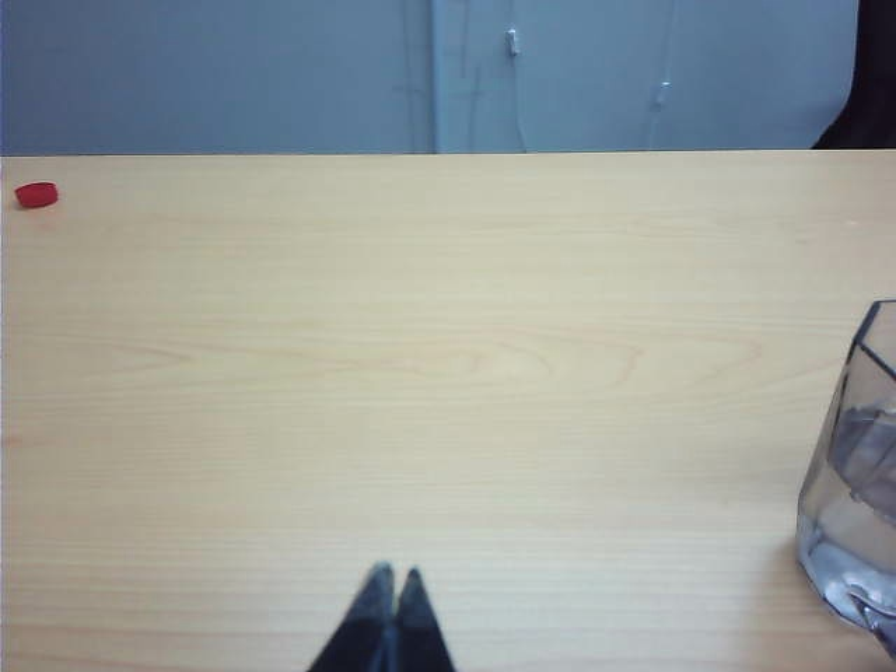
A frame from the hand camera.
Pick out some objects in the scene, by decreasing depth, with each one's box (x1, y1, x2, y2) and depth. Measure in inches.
1. red bottle cap: [15, 182, 59, 209]; 22.3 in
2. clear glass cup: [798, 301, 896, 658]; 8.3 in

